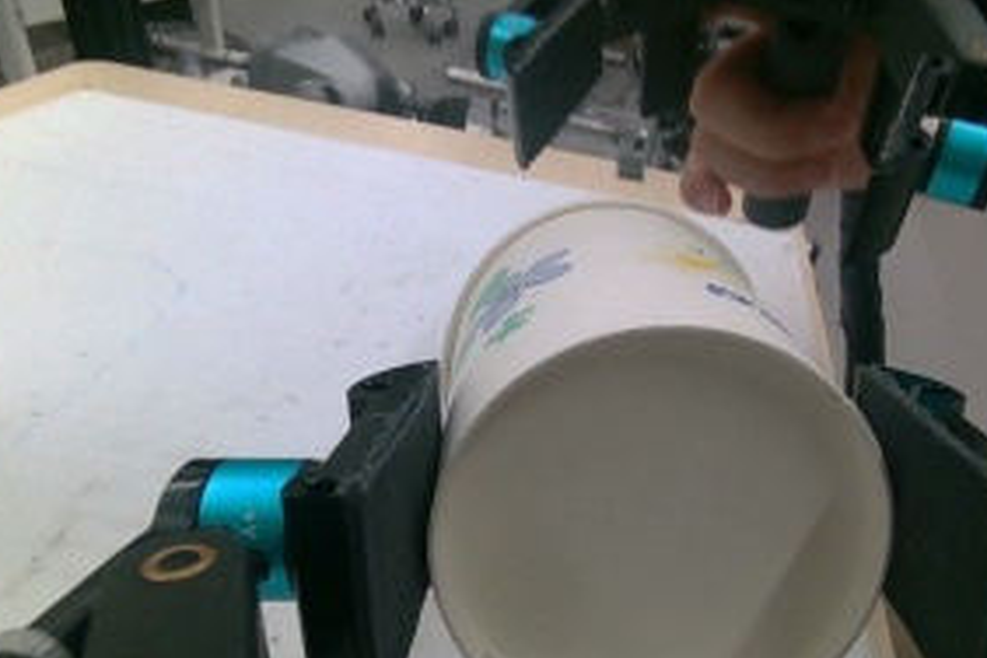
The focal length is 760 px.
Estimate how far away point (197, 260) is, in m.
0.371
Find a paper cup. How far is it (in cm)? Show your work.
Pixel: (656, 533)
Edge pixels: (446, 461), (886, 491)
Size in pixels = √((886 − 446)² + (491 − 461)²) = 441 px
True size ≈ 4.7 cm
Depth = focal length × true size ÷ size in pixels = 760 × 4.7 ÷ 441 = 8.1 cm
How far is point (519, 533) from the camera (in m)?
0.084
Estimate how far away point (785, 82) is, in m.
0.222
